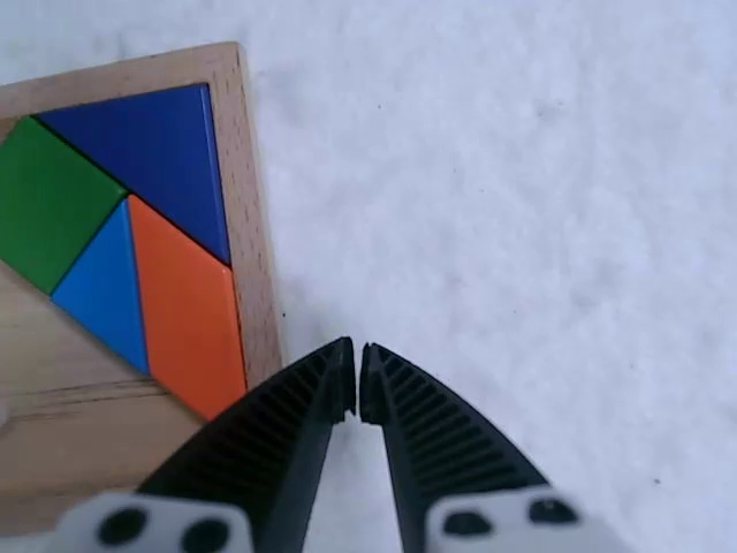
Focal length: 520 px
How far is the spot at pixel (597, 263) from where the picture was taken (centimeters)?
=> 14.0 cm
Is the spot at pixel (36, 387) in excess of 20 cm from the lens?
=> No
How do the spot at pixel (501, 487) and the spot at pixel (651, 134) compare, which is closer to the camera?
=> The spot at pixel (501, 487)
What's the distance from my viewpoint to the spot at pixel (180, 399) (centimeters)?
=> 13.7 cm
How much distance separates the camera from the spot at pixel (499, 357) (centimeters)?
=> 14.1 cm
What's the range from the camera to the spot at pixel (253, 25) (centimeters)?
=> 14.6 cm
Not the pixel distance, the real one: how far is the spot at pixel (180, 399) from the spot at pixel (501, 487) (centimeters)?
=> 9.1 cm
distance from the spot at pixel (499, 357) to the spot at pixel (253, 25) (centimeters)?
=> 11.4 cm
